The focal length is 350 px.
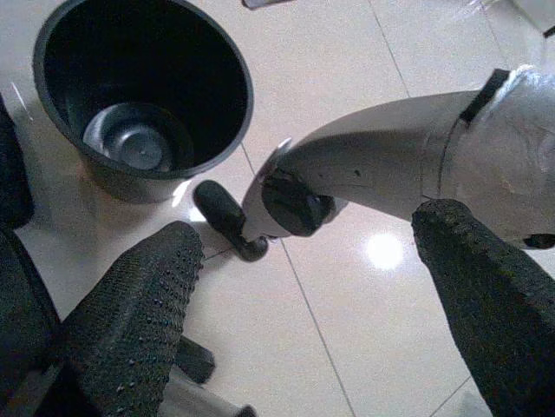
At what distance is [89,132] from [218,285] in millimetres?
345

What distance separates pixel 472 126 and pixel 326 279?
1.962 feet

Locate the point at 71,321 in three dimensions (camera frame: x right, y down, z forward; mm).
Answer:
(-37, 20, 62)

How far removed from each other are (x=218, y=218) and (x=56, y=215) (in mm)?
267

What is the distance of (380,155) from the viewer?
0.238 meters

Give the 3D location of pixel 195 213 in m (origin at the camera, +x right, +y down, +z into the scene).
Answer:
(-0.162, 0.011, 0.665)

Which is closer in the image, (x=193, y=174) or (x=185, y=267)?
(x=185, y=267)

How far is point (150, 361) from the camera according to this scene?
69 mm

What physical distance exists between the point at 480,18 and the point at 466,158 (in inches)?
48.28

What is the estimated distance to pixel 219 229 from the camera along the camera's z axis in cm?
67.6

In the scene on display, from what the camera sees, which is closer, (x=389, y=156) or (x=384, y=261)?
(x=389, y=156)

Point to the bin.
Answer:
(144,95)

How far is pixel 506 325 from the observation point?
0.218 ft

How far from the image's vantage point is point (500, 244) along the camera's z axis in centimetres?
7.5

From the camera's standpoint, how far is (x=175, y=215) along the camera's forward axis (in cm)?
64.9

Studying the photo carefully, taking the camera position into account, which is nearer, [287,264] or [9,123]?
[9,123]

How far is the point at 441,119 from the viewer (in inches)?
8.04

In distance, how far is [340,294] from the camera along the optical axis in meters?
0.760
